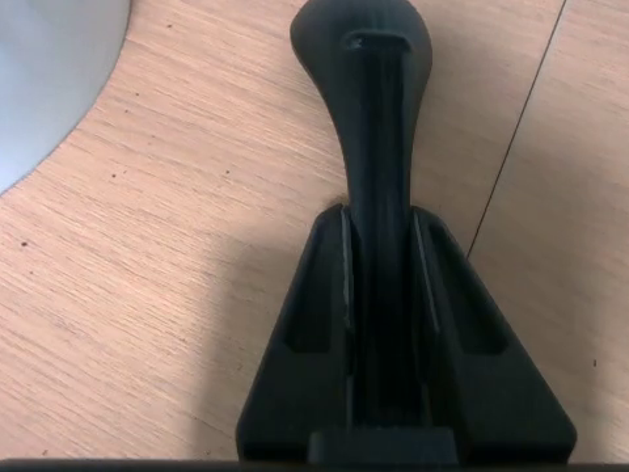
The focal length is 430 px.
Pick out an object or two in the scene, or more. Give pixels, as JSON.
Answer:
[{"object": "black utensil handle", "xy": [364, 66]}]

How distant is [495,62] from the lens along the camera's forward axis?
160 mm

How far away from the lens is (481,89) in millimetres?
156

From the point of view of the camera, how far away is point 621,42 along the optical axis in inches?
6.13

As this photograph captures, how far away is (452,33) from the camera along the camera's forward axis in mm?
166

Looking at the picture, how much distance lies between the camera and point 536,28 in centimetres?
16.4
